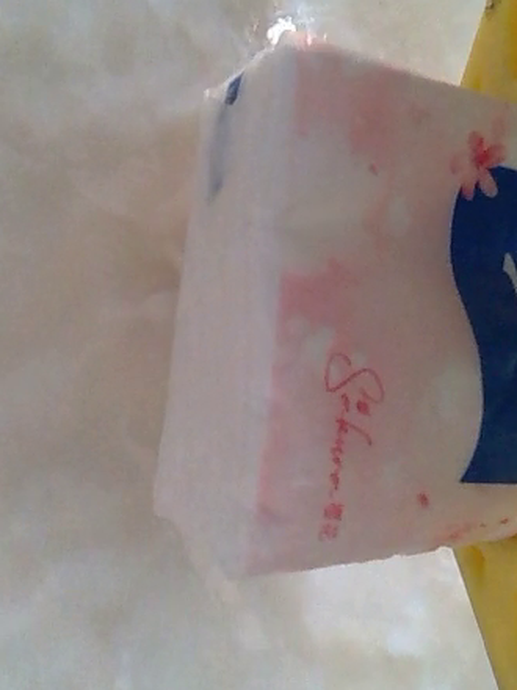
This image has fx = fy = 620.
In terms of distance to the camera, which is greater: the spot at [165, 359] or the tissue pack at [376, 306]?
spot at [165, 359]

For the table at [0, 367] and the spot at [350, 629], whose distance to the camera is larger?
spot at [350, 629]

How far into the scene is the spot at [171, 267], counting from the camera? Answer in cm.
10

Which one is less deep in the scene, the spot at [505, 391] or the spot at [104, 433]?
spot at [505, 391]

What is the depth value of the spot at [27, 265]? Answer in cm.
9

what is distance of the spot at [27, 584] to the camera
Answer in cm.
10

